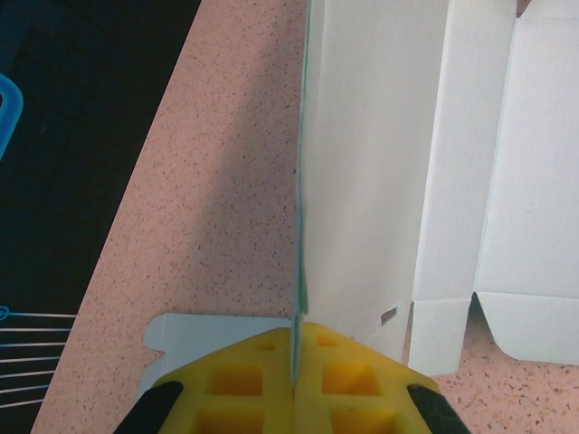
What is the distance between the camera and the surface at (15, 235)?
about 387 millimeters
For this image, determine the depth of the surface at (90, 240).
about 454 millimeters
Give the 3D distance separating the box near (389, 163) and the surface at (33, 416).
about 543 millimeters
Find the difference in distance from the camera, the surface at (544, 159) versus the box near (389, 163).
about 34 millimeters
What's the depth to the surface at (387, 221)?
about 156 millimeters
please estimate depth for the surface at (208, 270)
about 370 millimeters
